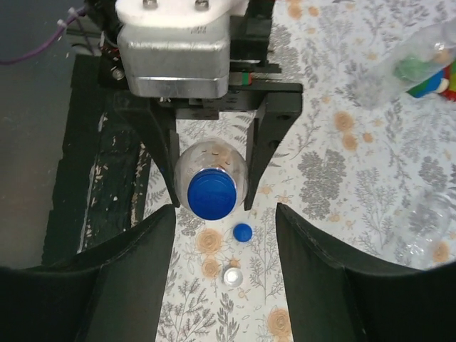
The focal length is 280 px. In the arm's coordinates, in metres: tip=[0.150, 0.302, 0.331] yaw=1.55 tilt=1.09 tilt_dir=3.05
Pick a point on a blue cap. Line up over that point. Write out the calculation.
Blue cap: at (211, 194)
Going straight down, the gripper lands at: (221, 212)
Error right in the picture ≈ -0.006 m
Error up in the picture ≈ 0.011 m
Picture right, in the arm's axes = (cos(yaw), sin(yaw)) = (cos(1.55), sin(1.55)) = (0.021, 1.000)
Picture up, in the arm's axes = (-sin(yaw), cos(yaw)) = (-1.000, 0.021)
Move = error right × picture right + error up × picture up = -0.006 × (0.021, 1.000) + 0.011 × (-1.000, 0.021) = (-0.011, -0.006) m
New position = tip + move = (0.150, 0.302) + (-0.011, -0.006) = (0.139, 0.296) m
Distance to move = √((-0.011)² + (-0.006)²) = 0.013 m
Lined up already (within 0.02 m)? 0.013 < 0.02, so yes
